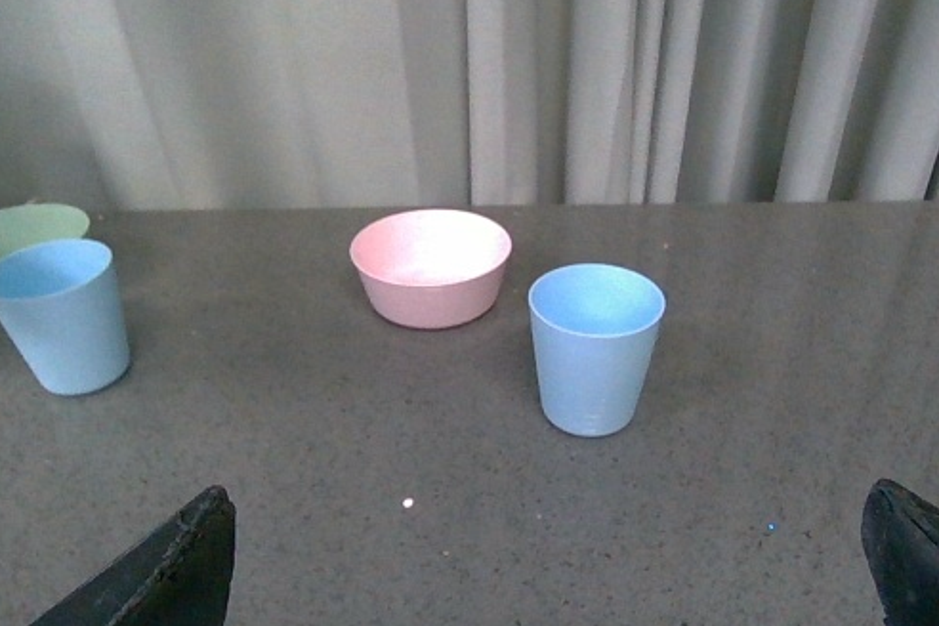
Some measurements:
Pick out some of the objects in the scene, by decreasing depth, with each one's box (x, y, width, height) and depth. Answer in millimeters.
pink bowl: [349, 210, 162, 118]; 623 mm
light blue cup: [529, 263, 137, 174]; 476 mm

